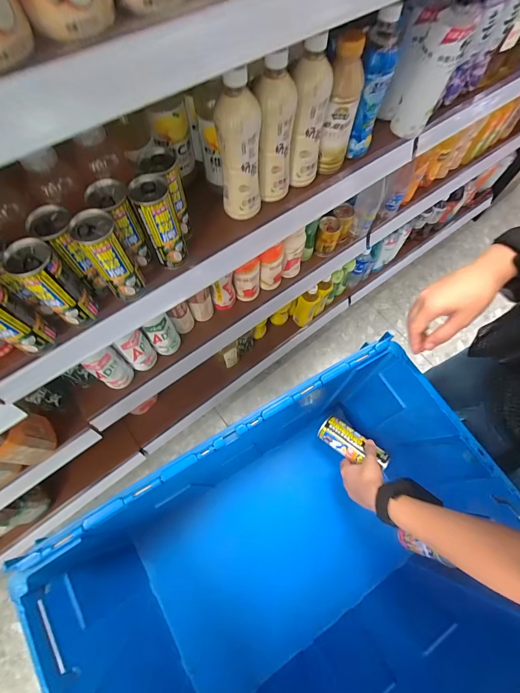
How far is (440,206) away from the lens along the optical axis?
3.680ft

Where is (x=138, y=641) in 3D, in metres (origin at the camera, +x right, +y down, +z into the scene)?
(-0.186, 0.450, 0.483)

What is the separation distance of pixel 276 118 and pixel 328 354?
36.78 inches

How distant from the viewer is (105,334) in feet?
1.62

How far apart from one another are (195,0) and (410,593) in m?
0.84

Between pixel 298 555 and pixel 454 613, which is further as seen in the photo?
pixel 298 555

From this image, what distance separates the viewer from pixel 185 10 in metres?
0.27

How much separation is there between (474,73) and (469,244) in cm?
96.4

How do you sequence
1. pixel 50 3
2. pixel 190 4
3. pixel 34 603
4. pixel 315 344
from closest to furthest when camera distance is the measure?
pixel 50 3 < pixel 190 4 < pixel 34 603 < pixel 315 344

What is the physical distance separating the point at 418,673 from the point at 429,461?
27.6cm

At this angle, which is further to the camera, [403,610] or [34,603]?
[403,610]

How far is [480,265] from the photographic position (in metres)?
0.38

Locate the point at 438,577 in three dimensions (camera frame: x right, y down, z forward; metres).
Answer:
(0.306, 0.396, 0.544)

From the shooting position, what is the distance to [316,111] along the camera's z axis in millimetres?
478

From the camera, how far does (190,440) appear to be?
1134 millimetres

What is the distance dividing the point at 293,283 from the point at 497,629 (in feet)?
2.43

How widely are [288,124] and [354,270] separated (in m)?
0.68

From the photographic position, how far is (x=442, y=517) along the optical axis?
1.263 ft

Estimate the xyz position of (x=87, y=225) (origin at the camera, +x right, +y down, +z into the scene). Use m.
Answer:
(-0.215, -0.151, 0.396)

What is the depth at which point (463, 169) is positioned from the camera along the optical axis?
1007 mm

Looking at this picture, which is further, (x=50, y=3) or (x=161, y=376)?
(x=161, y=376)

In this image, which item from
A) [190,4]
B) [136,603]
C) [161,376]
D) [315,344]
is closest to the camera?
[190,4]

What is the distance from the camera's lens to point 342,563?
25.02 inches
